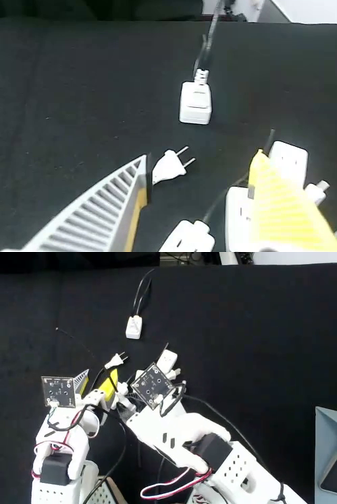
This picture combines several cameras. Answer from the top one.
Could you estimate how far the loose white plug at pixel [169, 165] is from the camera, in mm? 265mm.
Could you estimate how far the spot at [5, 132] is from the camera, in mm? 284mm.
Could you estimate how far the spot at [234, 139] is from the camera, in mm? 309mm.
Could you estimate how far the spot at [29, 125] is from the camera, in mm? 293mm.
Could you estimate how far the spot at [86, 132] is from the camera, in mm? 295mm.
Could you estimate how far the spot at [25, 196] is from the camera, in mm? 247mm.
